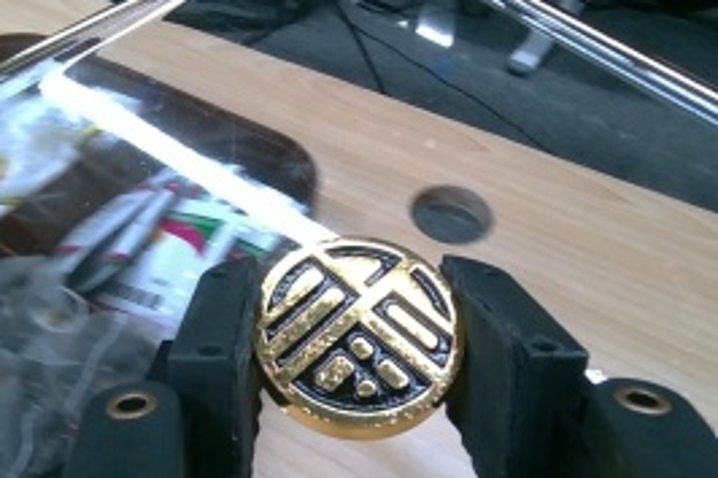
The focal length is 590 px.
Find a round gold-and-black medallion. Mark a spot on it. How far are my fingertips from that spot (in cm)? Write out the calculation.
Where the fingertips would meet: pixel (345, 293), depth ≈ 11.2 cm
Round gold-and-black medallion: pixel (357, 314), depth ≈ 9.0 cm
Forward = object depth - fingertip depth = 9.0 - 11.2 = -2.2 cm
Right of the fingertips ≈ 0.0 cm
Down from the fingertips ≈ 0.2 cm
Distance = √(forward² + right² + down²) = √((-2.2)² + 0.0² + 0.2²) = 2.2 cm
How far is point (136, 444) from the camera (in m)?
0.06
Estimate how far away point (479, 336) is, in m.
0.08
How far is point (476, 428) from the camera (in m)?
0.08
